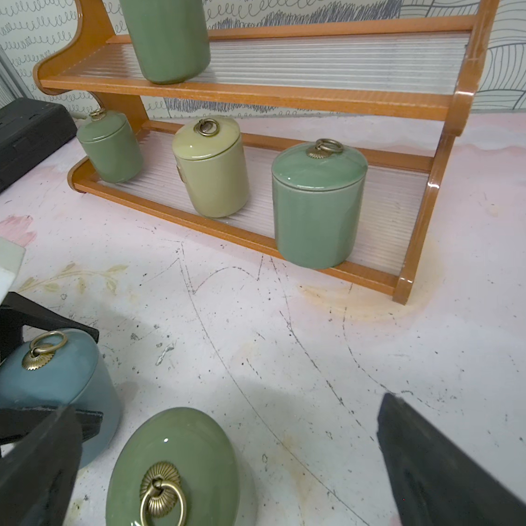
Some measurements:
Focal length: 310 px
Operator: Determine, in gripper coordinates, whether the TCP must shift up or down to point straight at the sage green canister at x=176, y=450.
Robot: Down
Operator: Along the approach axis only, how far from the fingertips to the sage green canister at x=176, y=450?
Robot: 4.3 cm
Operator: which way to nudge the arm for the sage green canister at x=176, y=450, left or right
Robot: Left
